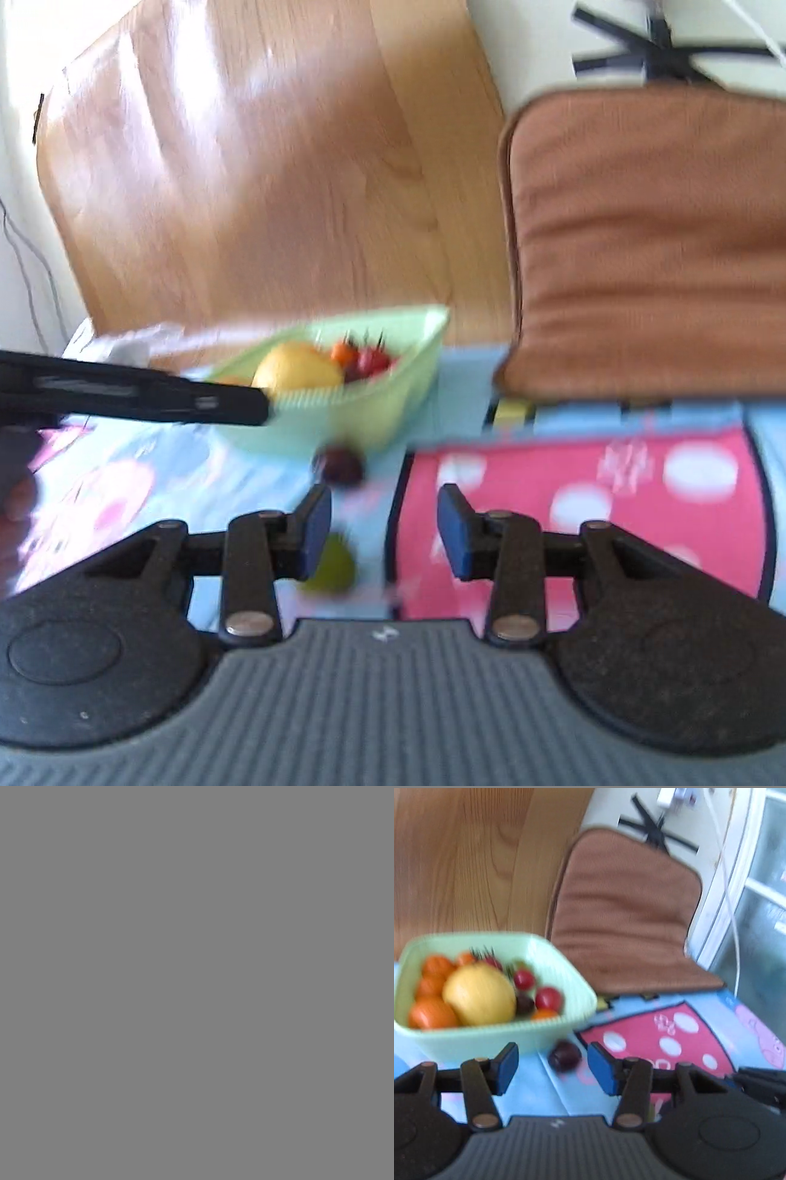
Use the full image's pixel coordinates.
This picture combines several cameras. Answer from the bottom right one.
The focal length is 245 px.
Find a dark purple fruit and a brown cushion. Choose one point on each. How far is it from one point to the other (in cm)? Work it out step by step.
Dark purple fruit: pixel (565, 1056), depth ≈ 19.0 cm
Brown cushion: pixel (626, 914), depth ≈ 42.7 cm
Difference in the image plane ≈ 23.2 cm
Depth difference = 42.7 - 19.0 = 23.7 cm
Straight-line distance = √(difference in the image plane² + depth difference²) = √(23.2² + 23.7²) = 33.2 cm
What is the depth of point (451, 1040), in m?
0.14
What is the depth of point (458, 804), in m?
0.22
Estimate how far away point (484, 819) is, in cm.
25.2
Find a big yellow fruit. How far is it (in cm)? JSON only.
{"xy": [481, 996], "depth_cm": 18.1}
